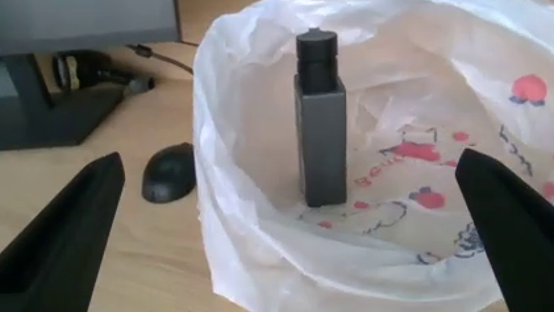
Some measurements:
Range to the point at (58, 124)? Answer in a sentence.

That's 22.6 inches.

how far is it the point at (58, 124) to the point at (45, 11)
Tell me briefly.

5.7 inches or so.

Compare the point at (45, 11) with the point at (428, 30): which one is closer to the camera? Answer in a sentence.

The point at (428, 30) is closest.

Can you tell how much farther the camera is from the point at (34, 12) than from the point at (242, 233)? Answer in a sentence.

It's 10.7 inches deeper.

